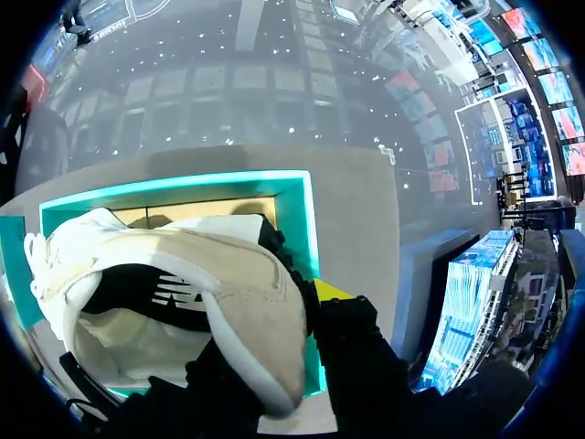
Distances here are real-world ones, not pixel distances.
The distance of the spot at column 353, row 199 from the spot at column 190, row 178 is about 292 millimetres.
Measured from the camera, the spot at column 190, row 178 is 148 millimetres away.
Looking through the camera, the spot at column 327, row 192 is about 345 millimetres away.
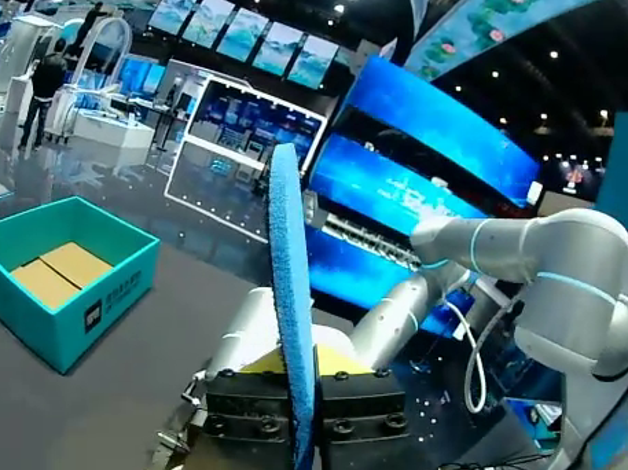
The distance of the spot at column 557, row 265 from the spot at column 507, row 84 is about 6246 millimetres.
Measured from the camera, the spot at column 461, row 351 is 2795 millimetres away.
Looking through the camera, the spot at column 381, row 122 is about 2023 millimetres away.
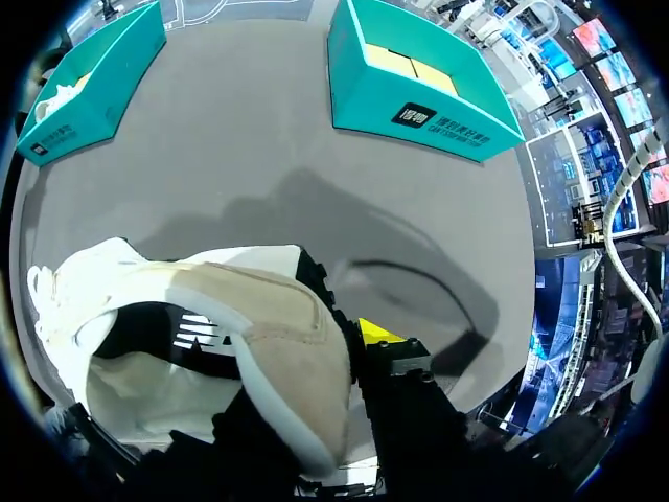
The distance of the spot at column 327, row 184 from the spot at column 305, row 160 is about 48 millimetres.
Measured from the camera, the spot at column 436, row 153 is 381 millimetres away.
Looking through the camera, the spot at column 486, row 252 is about 395 millimetres away.
